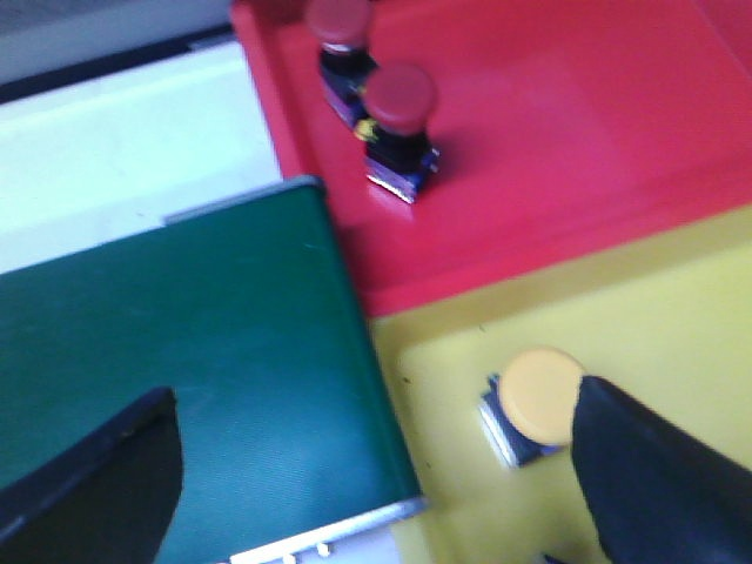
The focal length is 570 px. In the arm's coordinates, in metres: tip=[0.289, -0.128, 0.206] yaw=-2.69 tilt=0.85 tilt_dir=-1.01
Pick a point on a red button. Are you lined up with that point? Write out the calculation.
Red button: pixel (401, 91)
Going straight down, the gripper lands at: (428, 498)
Gap right in the picture ~ 0.002 m
Gap up in the picture ~ 0.194 m
Picture right, in the arm's axes = (cos(yaw), sin(yaw)) = (cos(-2.69), sin(-2.69)) = (-0.900, -0.436)
Picture up, in the arm's axes = (-sin(yaw), cos(yaw)) = (0.436, -0.900)
Move = gap right * picture right + gap up * picture up = 0.002 * (-0.900, -0.436) + 0.194 * (0.436, -0.900) = (0.083, -0.175) m
New position = tip + move = (0.289, -0.128) + (0.083, -0.175) = (0.372, -0.303) m
Length of the move = sqrt(0.083**2 + (-0.175)**2) = 0.194 m
Lined up (within 0.02 m)? 0.194 >= 0.02, so no
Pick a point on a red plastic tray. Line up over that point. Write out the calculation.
Red plastic tray: pixel (591, 128)
Going straight down, the gripper lands at: (428, 498)
Gap right in the picture ~ 0.118 m
Gap up in the picture ~ 0.224 m
Picture right, in the arm's axes = (cos(yaw), sin(yaw)) = (cos(-2.69), sin(-2.69)) = (-0.900, -0.436)
Picture up, in the arm's axes = (-sin(yaw), cos(yaw)) = (0.436, -0.900)
Move = gap right * picture right + gap up * picture up = 0.118 * (-0.900, -0.436) + 0.224 * (0.436, -0.900) = (-0.009, -0.253) m
New position = tip + move = (0.289, -0.128) + (-0.009, -0.253) = (0.280, -0.381) m
Length of the move = sqrt((-0.009)**2 + (-0.253)**2) = 0.253 m
Already lined up (within 0.02 m)? 0.253 >= 0.02, so no
